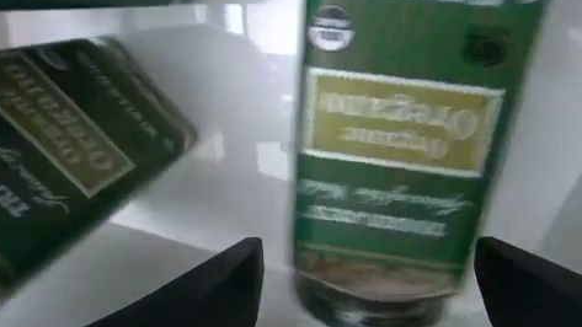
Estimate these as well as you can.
Relative to the green-lidded jar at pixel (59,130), is steering to the right a move toward or away from it?

Away from.

Which thirds line would the green-lidded jar have to cross the centre of the frame to reach: right or left?

Right.

